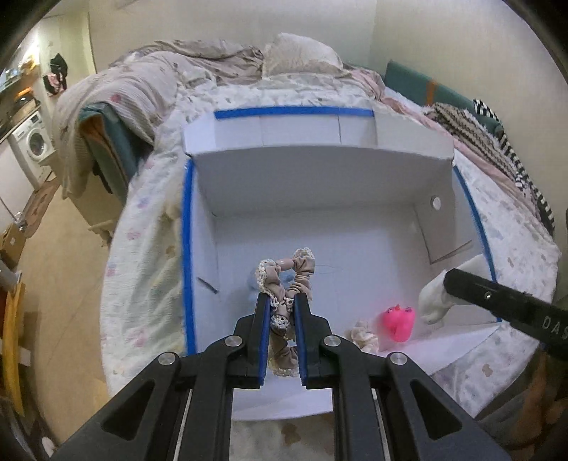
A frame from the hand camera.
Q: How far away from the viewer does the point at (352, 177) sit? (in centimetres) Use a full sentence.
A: The point at (352, 177) appears at a camera distance of 25.0 centimetres.
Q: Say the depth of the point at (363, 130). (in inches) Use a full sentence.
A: The point at (363, 130) has a depth from the camera of 15.9 inches.
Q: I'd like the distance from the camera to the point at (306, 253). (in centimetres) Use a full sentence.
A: The point at (306, 253) appears at a camera distance of 13.6 centimetres.
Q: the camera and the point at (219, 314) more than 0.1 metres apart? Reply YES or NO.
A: YES
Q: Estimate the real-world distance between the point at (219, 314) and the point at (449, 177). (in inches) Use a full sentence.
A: A straight line from the point at (219, 314) to the point at (449, 177) would be 14.0 inches long.
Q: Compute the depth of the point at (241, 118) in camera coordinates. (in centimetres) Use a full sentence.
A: The range from the camera to the point at (241, 118) is 36.9 centimetres.
